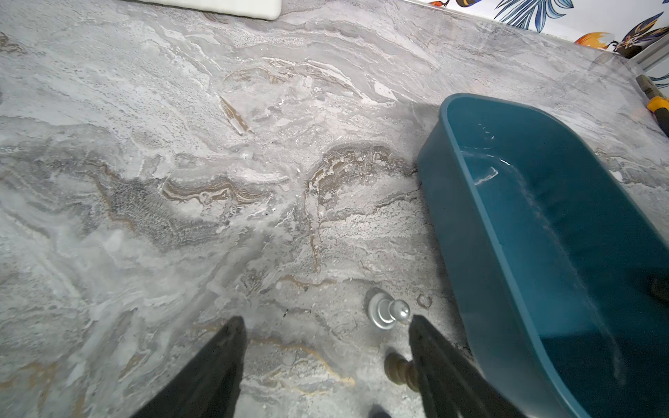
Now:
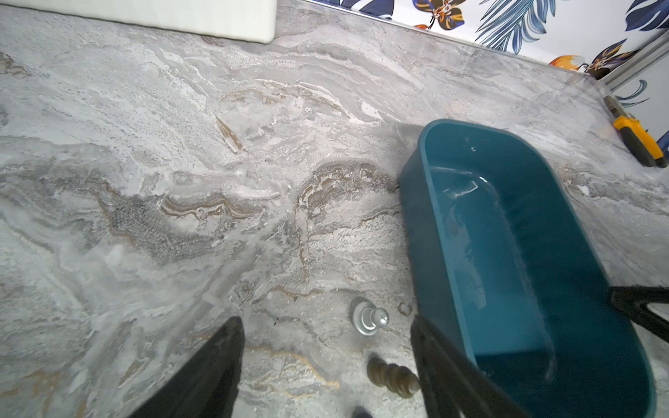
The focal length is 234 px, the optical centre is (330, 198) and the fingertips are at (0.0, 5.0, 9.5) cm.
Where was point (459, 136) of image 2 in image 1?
[481, 113]
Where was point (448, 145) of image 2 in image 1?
[470, 124]
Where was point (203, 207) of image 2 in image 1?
[207, 191]
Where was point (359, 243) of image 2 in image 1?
[374, 230]
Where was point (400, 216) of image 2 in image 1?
[418, 202]
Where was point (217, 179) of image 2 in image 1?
[222, 162]
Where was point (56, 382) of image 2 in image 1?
[53, 374]
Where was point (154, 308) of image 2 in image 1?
[156, 297]
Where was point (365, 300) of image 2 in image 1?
[381, 291]
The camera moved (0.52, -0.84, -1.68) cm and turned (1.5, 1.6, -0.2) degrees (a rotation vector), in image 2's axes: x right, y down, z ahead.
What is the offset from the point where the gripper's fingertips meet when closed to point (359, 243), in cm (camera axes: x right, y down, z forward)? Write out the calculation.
In image 1: (374, 230)
Lens distortion: small
With the camera's turn undone = (374, 230) rotated by (-1.5, -1.6, 0.2) degrees = (367, 236)
Shift in x = 367 - 359 = 8 px, too small to triangulate
Depth by eye: about 23.3 cm
Right of the camera: about 2.9 cm
Down from the camera: about 4.2 cm
From the fingertips = (right, down, depth) - fingertips = (2.9, 4.2, 23.3) - (0.0, 5.0, 9.5) = (2.9, -0.8, 13.8) cm
If I closed now, would that point be between the fingertips? no
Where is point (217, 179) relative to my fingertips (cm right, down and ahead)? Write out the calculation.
In image 1: (222, 162)
Lens distortion: small, but non-square pixels can throw off triangulation
Depth by eye: about 22.6 cm
Right of the camera: about -10.8 cm
Down from the camera: about -1.7 cm
From the fingertips = (right, down, depth) - fingertips = (-10.8, -1.7, 22.6) - (0.0, 5.0, 9.5) = (-10.8, -6.7, 13.1) cm
If I closed now, would that point be between the fingertips? no
